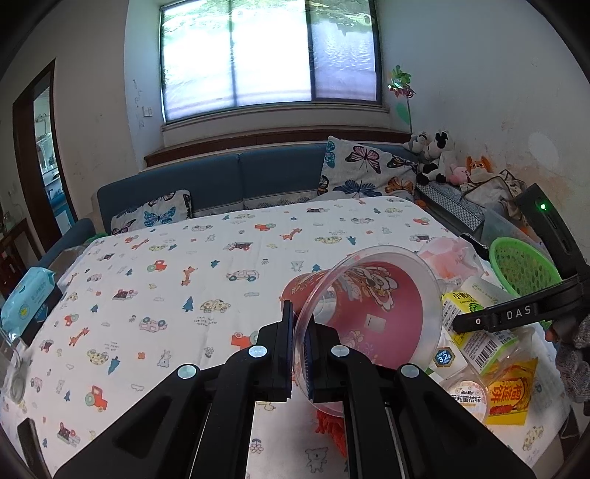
Question: What's the depth to the bottle at (457, 309)? (Unit: centimeters) A rough figure will do. Say it as you would aloud.
Answer: Nineteen centimetres

Question: Find the distance between the patterned tablecloth at (165, 294) and the camera. (Unit: centimeters) A rough figure will do. Say it as you would aloud.
Answer: Thirty-three centimetres

Question: Depth to the red printed plastic cup at (369, 301), please. (Unit: centimeters) A rough figure will do. Say it as you would aloud.
Answer: Fifteen centimetres

Question: Which is farther from the spot the photo was taken from, point (365, 236) or point (288, 383)?
Answer: Point (365, 236)

Question: Determine whether point (313, 108) is positioned farther from the camera than point (383, 164).
Answer: Yes

